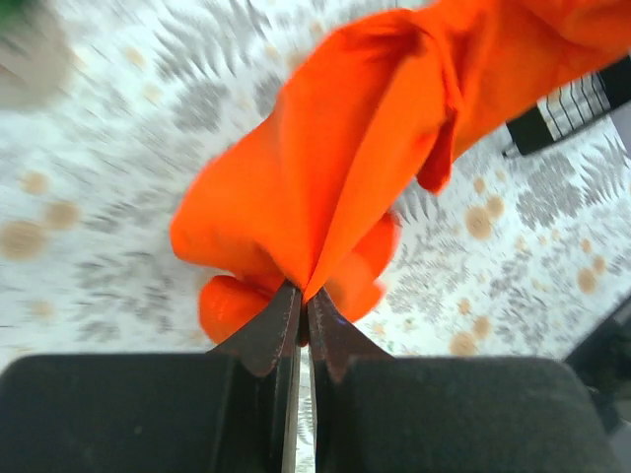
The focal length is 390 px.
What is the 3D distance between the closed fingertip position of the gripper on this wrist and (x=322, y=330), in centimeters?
5.9

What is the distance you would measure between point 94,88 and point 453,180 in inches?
17.56

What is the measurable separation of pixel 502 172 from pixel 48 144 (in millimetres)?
569

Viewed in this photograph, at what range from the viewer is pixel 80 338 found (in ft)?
1.176

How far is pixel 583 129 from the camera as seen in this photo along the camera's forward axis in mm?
585

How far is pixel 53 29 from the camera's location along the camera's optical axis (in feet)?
1.034

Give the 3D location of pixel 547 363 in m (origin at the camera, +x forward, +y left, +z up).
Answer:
(0.034, -0.021, -0.011)

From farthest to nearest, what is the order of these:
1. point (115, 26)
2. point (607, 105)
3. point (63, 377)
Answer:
point (607, 105), point (115, 26), point (63, 377)

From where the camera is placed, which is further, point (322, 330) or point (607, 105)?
point (607, 105)

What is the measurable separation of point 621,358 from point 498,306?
0.761 ft

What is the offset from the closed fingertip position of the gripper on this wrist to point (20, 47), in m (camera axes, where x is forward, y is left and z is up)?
(0.145, 0.220, 0.166)

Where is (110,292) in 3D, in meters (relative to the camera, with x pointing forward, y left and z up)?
(0.372, 0.191, -0.051)

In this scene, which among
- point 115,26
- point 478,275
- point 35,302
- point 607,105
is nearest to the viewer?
point 35,302

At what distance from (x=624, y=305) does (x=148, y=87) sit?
75.9cm

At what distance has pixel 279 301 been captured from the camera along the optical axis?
0.116m

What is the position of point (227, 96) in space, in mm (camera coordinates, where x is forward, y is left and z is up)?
(438, 91, 163)

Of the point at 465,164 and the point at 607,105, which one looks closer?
the point at 465,164

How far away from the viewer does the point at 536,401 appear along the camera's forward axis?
3.1cm

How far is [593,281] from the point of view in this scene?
0.598 meters

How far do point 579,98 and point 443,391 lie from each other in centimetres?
78.4

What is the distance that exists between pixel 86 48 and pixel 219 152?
168 millimetres

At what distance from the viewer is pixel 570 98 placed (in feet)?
2.049

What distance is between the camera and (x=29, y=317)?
34.7 cm

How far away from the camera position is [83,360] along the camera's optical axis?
3.4 cm

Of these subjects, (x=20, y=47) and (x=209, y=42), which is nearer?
(x=20, y=47)

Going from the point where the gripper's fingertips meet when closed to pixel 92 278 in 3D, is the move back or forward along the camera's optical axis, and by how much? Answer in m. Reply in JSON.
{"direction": "forward", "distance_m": 0.219}

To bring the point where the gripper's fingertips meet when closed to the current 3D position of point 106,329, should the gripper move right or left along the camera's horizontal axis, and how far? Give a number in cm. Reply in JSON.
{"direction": "left", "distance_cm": 19.1}
